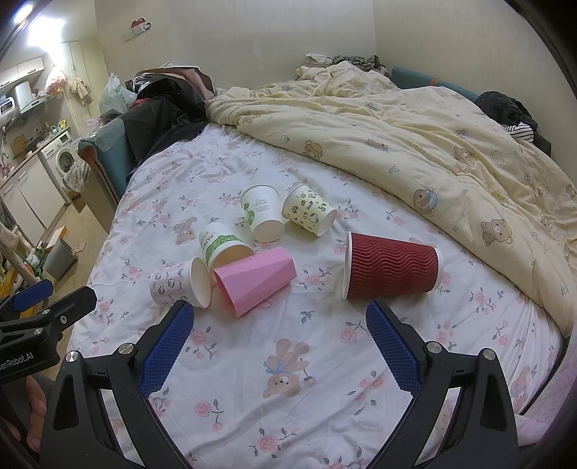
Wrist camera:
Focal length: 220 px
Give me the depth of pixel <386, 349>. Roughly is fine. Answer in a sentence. That's 82 mm.
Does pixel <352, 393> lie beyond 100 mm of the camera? Yes
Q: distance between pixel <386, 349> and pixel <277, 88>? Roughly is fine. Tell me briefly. Around 1347 mm.
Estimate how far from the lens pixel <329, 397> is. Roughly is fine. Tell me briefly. 194 mm.
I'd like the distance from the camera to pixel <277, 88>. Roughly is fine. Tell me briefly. About 1062 mm from the camera.
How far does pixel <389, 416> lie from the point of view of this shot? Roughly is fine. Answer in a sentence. It's about 162 mm away.
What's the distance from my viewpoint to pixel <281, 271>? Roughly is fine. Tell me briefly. Maybe 281 mm.
